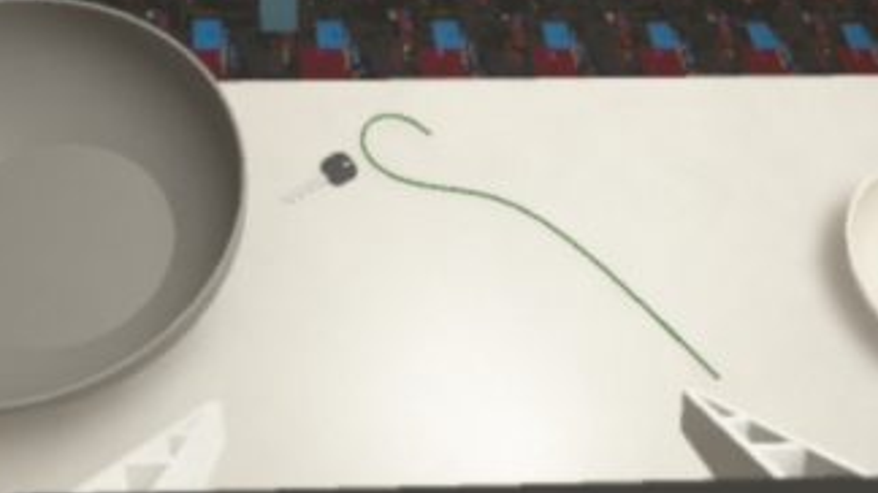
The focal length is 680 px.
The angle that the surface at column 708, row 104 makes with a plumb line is 90 deg.
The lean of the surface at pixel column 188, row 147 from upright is 45 deg.
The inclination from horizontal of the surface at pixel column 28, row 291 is 0 deg.
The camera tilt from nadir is 27 deg.
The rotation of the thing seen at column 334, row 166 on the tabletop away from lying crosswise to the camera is 39 deg.
